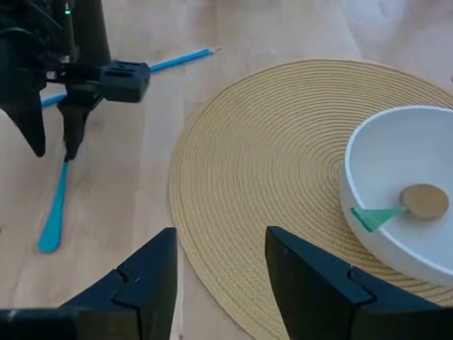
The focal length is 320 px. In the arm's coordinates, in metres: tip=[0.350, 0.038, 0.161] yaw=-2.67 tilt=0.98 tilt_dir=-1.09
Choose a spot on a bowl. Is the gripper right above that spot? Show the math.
Bowl: at (432, 145)
Spot straight below the gripper: (208, 336)
Gap right in the image ≈ 0.204 m
Gap up in the image ≈ 0.144 m
Image right, in the arm's axes = (cos(yaw), sin(yaw)) = (cos(-2.67), sin(-2.67)) = (-0.891, -0.454)
Image up, in the arm's axes = (-sin(yaw), cos(yaw)) = (0.454, -0.891)
Move = gap right × image right + gap up × image up = 0.204 × (-0.891, -0.454) + 0.144 × (0.454, -0.891) = (-0.116, -0.221) m
New position = tip + move = (0.350, 0.038) + (-0.116, -0.221) = (0.234, -0.183) m
Distance to move = √((-0.116)² + (-0.221)²) = 0.250 m
Lined up (within 0.02 m)? 0.250 ≥ 0.02, so no
